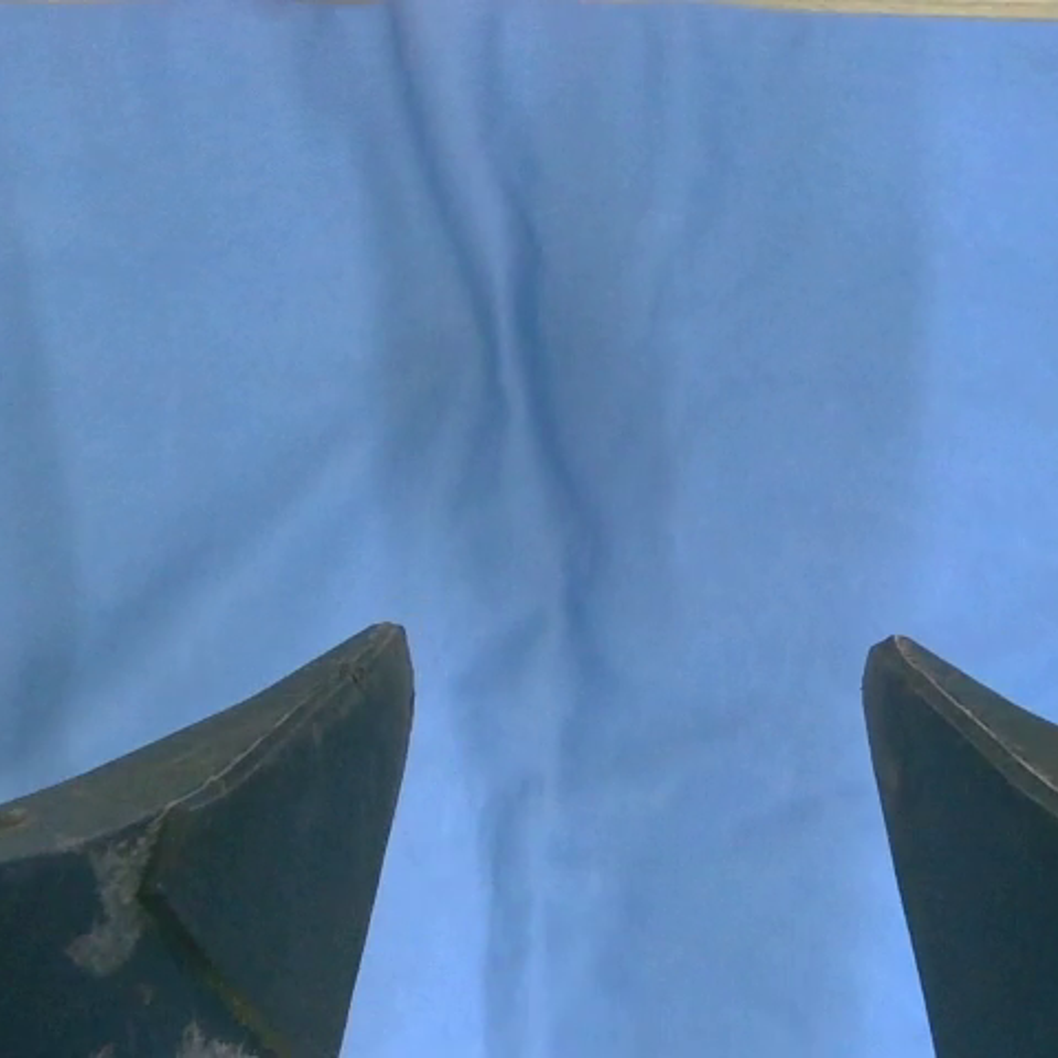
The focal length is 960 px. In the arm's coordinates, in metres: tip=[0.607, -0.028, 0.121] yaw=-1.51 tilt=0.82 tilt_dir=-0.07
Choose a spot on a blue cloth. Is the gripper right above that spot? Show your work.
Blue cloth: at (668, 347)
Spot straight below the gripper: (586, 590)
Offset right in the picture ≈ 0.020 m
Offset up in the picture ≈ 0.061 m
Picture right, in the arm's axes = (cos(yaw), sin(yaw)) = (cos(-1.51), sin(-1.51)) = (0.061, -0.998)
Picture up, in the arm's axes = (-sin(yaw), cos(yaw)) = (0.998, 0.061)
Move = offset right × picture right + offset up × picture up = 0.020 × (0.061, -0.998) + 0.061 × (0.998, 0.061) = (0.062, -0.016) m
Goal = tip + move = (0.607, -0.028) + (0.062, -0.016) = (0.669, -0.044) m
Distance to move = √(0.062² + (-0.016)²) = 0.064 m
Lined up (within 0.02 m)? 0.064 ≥ 0.02, so no
